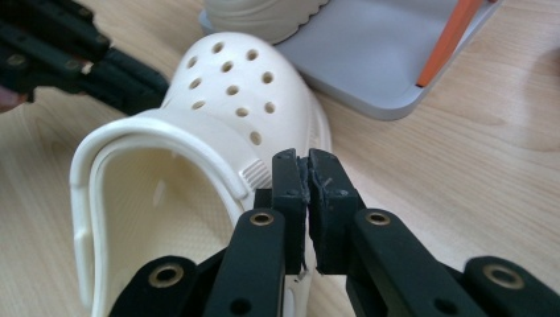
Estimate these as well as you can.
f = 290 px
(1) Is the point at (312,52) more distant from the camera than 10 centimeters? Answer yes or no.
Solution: Yes
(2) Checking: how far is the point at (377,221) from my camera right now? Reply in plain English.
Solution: In this image, the depth of the point at (377,221) is roughly 7.3 centimeters.
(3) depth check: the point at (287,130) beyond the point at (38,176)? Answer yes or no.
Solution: No
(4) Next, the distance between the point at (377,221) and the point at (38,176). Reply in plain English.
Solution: The point at (377,221) and the point at (38,176) are 29.5 centimeters apart.
